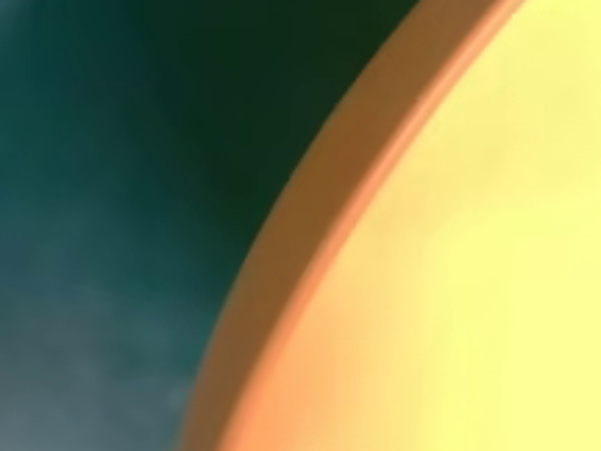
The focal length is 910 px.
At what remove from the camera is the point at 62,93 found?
0.164m

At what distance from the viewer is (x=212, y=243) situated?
0.607ft

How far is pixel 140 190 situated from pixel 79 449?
58 millimetres

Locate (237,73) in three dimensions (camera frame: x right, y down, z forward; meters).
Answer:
(-0.013, -0.029, 0.177)

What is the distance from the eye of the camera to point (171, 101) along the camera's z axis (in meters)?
0.173

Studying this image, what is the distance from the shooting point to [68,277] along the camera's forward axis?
0.175m

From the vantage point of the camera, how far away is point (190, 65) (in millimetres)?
172

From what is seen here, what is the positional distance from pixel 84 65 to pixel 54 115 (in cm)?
1.1

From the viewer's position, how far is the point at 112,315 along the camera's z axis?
0.181 meters

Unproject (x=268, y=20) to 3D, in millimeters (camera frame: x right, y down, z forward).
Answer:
(-7, -39, 176)

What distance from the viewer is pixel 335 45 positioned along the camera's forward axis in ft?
0.601

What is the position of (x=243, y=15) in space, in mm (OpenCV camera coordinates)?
(-11, -40, 174)

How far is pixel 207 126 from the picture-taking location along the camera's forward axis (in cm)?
17.7

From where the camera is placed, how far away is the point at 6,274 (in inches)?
6.67
